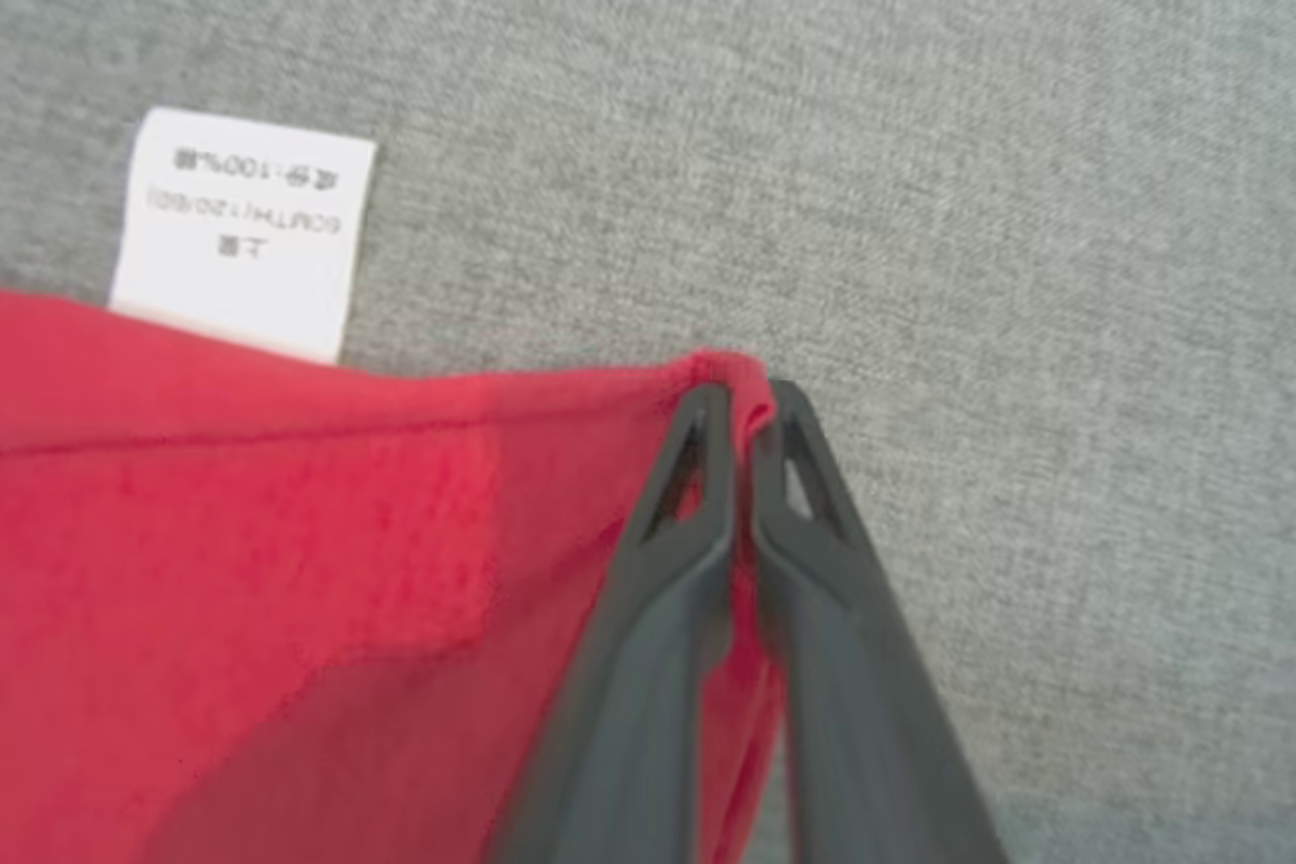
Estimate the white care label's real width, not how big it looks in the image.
1 in.
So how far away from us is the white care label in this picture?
4 in.
